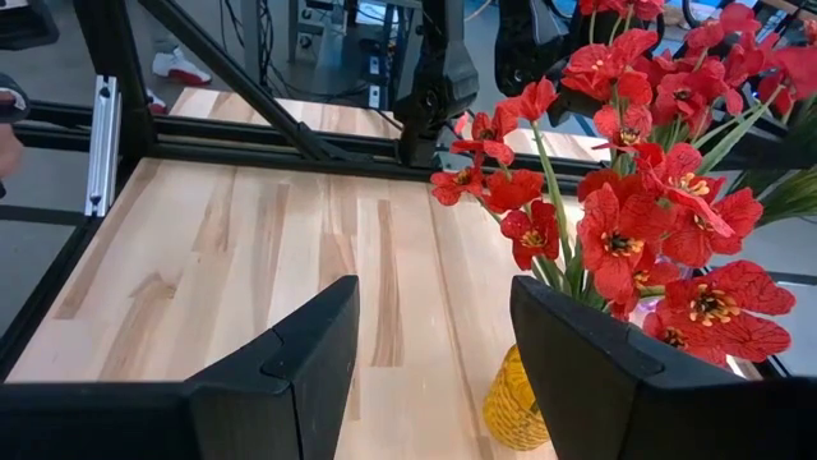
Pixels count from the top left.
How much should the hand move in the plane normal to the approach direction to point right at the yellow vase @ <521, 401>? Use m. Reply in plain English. Aligning the claw with the yellow vase @ <521, 401> in gripper coordinates takes 0.079 m right and 0.186 m down.
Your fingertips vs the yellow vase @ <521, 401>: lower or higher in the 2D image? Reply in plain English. The fingertips are higher in the 2D image.
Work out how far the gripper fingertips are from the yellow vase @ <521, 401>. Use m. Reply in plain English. Measured from the fingertips, the yellow vase @ <521, 401> is 0.255 m away.
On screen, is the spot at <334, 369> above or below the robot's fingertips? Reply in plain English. The spot at <334, 369> appears below the robot's fingertips in the image.
